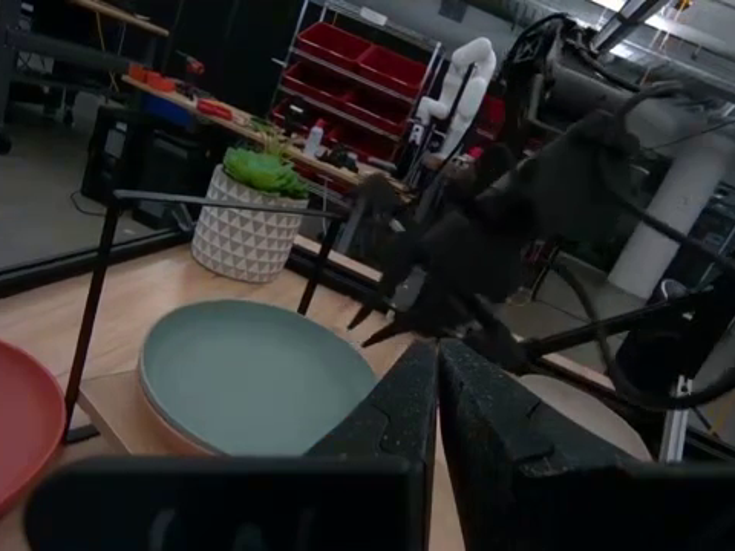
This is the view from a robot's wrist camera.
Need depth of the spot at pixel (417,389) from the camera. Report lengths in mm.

Its depth is about 78 millimeters.

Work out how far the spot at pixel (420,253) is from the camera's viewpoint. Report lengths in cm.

I'd say 37.1 centimeters.

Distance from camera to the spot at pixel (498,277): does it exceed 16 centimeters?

yes

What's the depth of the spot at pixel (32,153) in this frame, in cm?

The spot at pixel (32,153) sits about 363.4 centimeters away.

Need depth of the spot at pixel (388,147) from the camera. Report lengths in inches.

Roughly 144.7 inches.

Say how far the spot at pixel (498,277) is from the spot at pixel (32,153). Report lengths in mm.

I'd say 4195 millimeters.

